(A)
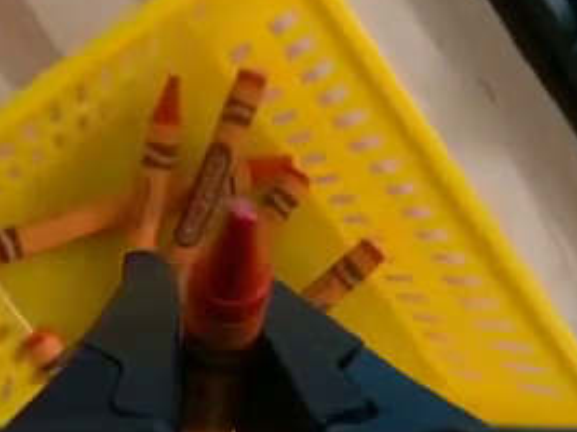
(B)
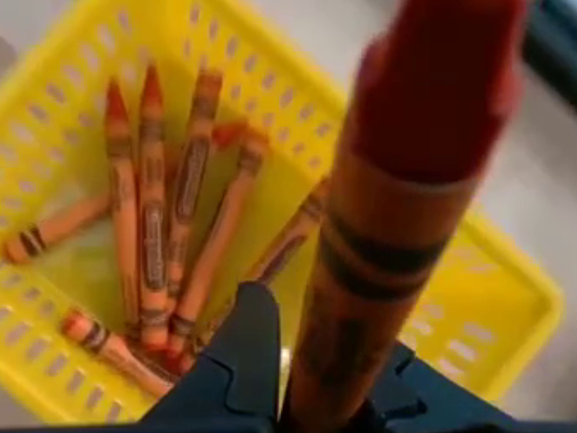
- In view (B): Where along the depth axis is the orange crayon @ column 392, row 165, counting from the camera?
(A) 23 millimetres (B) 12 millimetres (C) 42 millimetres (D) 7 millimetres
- C
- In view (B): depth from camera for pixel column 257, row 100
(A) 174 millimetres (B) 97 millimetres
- A
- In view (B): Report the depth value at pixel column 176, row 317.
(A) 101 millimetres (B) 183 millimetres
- B
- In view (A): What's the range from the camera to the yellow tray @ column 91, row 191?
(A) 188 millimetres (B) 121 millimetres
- A
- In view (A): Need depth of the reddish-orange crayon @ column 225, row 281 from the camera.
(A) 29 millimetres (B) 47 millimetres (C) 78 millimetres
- C
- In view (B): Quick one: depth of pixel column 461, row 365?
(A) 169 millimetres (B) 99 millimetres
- A
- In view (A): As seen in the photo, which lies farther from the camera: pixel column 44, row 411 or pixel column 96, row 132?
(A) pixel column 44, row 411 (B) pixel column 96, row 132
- B
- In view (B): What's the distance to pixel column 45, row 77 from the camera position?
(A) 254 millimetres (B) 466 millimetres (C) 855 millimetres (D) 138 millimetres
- D
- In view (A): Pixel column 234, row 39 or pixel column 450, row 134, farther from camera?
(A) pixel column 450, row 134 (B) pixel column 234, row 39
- A
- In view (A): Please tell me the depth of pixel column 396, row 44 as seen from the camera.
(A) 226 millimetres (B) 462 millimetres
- A
